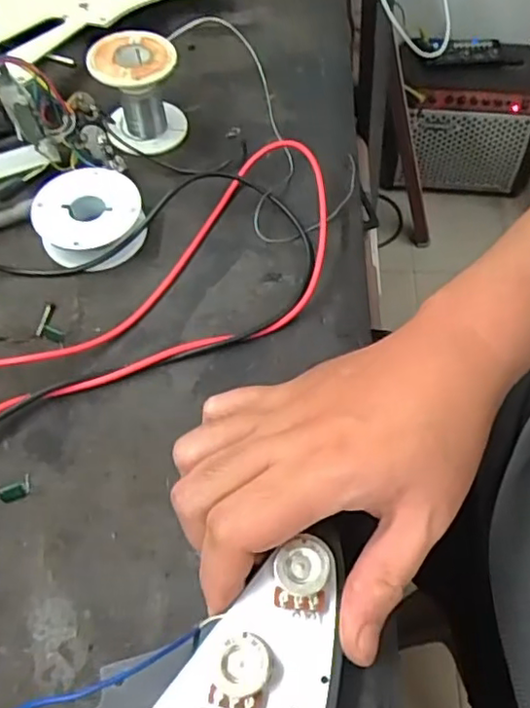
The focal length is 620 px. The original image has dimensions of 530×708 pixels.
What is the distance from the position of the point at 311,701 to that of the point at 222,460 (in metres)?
0.102

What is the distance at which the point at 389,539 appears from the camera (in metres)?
0.260

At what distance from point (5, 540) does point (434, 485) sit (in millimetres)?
199

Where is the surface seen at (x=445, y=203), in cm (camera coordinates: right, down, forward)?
(42.7, -35.4, 143.8)

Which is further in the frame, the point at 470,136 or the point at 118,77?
the point at 470,136

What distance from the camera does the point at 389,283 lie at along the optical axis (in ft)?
4.391

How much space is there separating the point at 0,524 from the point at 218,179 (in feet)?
0.756

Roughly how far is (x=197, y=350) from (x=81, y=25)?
0.906 feet

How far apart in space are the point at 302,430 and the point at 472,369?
0.277 ft

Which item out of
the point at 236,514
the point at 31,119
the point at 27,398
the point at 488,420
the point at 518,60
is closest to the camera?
the point at 236,514

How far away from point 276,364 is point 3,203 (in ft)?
0.625

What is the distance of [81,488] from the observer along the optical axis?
310mm

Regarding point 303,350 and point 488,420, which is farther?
point 303,350

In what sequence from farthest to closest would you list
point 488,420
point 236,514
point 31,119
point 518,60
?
point 518,60 → point 31,119 → point 488,420 → point 236,514

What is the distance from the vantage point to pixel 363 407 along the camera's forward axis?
26.5cm

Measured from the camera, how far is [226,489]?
0.256 metres

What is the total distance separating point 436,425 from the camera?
10.36 inches

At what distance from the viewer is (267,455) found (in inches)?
10.23

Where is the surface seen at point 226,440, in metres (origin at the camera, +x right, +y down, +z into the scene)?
(-0.017, 0.038, 0.275)

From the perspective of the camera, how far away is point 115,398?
1.095ft

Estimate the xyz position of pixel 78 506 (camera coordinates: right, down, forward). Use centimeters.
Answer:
(-8.9, 7.3, 30.6)

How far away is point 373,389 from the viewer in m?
0.271
